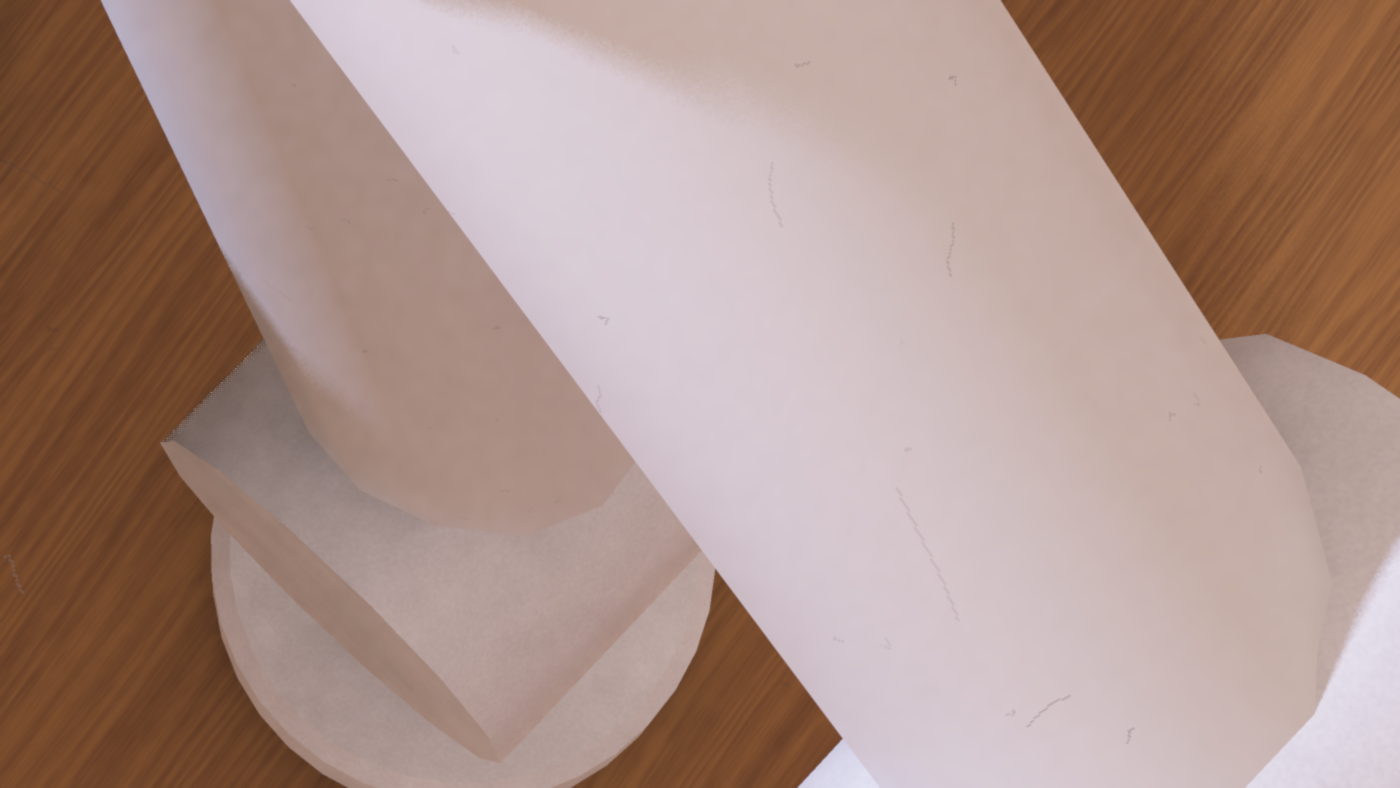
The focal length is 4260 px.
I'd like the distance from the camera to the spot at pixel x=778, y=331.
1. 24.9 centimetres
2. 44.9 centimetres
2.
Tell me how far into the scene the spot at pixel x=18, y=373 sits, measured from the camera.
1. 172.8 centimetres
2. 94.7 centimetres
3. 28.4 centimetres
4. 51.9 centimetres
2.
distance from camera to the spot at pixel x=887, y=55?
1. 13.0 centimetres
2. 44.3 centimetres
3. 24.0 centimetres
2.
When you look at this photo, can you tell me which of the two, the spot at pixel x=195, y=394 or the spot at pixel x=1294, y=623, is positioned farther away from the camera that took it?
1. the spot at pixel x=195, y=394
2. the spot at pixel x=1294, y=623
1.
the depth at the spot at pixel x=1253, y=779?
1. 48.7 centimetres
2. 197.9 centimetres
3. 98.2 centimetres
1.
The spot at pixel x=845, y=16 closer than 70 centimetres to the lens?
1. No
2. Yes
2.
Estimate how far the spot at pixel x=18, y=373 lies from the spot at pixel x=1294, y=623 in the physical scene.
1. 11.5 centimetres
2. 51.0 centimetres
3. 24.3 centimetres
2.
